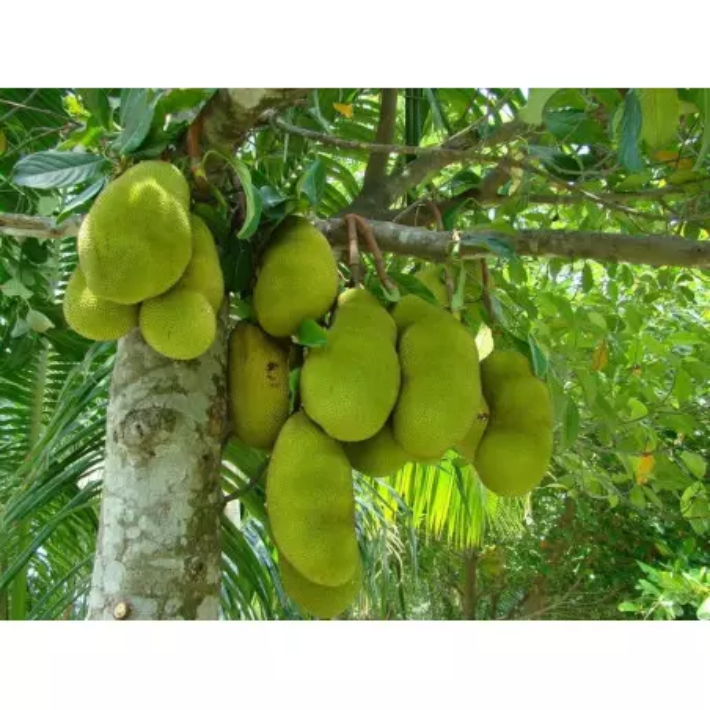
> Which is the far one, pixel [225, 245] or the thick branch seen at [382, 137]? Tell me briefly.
I'd go with the thick branch seen at [382, 137].
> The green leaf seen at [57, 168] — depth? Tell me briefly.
Approximately 9.4 feet.
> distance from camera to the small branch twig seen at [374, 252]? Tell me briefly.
Around 10.3 feet.
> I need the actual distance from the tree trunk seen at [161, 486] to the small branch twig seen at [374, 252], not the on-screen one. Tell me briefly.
Straight line: 2.6 feet.
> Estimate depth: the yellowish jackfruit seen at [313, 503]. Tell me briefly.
I'd estimate 9.4 feet.
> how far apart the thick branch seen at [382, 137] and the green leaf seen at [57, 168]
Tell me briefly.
It's about 3.9 feet.
